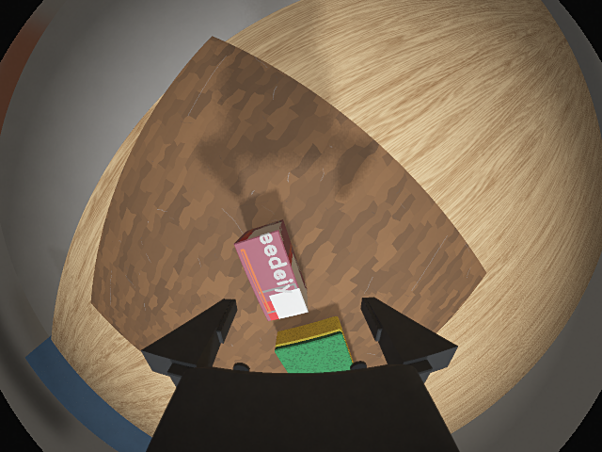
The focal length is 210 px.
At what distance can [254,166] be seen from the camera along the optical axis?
0.568 ft

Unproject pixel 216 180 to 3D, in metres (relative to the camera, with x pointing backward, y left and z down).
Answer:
(-0.175, 0.074, -0.040)

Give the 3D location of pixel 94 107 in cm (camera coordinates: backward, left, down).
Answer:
(-74.1, 131.6, -75.2)

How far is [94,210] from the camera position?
0.180m

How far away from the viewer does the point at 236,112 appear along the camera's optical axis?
16.2 cm

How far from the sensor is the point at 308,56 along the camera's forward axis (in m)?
0.151

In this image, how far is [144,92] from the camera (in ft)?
2.464

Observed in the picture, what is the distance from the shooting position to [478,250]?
0.191 metres

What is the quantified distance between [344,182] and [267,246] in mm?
85

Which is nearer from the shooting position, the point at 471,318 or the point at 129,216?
the point at 129,216

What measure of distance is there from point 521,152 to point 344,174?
0.871 feet

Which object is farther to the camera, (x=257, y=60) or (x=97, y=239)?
(x=97, y=239)

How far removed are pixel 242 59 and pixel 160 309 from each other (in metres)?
0.286

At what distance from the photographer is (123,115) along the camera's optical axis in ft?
2.531

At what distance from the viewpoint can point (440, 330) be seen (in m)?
0.214

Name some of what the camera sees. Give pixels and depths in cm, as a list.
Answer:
- sponge (314, 347): 17.7 cm
- box (273, 270): 15.0 cm

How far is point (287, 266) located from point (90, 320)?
1.329 feet

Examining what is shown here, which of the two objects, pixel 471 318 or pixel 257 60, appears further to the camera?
pixel 471 318
